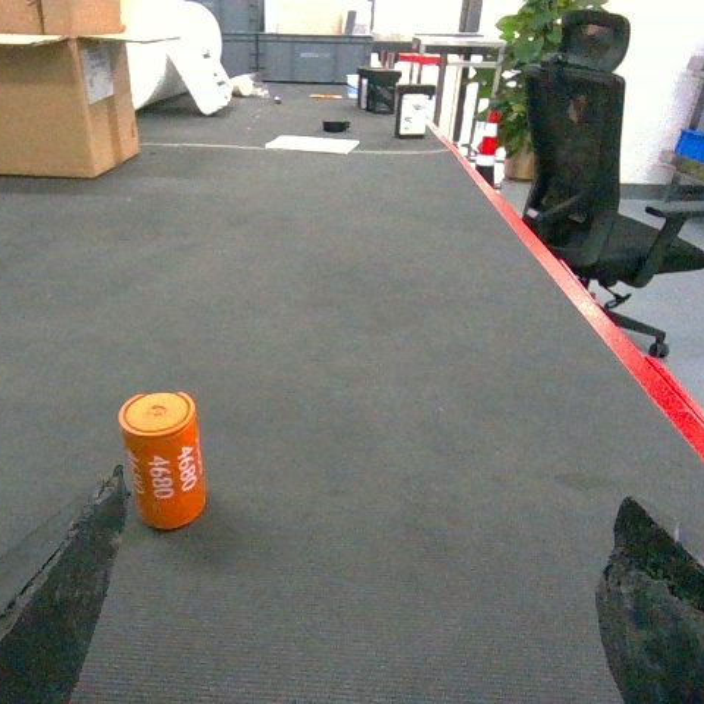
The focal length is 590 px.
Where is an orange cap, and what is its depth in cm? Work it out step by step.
Position in the image: (163, 459)
Endpoints: (154, 391), (172, 530)
Span in pixels = sqrt((172 - 154)**2 + (530 - 391)**2) = 140 px
Actual span ~ 9.0 cm
Distance = focal length * actual span / span in pixels = 590 * 9.0 / 140 = 37.9 cm
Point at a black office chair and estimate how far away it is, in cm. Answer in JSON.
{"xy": [590, 162], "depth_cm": 179.5}
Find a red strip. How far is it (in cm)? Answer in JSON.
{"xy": [637, 367], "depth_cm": 58.0}
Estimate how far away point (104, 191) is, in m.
1.08
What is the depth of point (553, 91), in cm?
183.9
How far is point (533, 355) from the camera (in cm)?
59.4
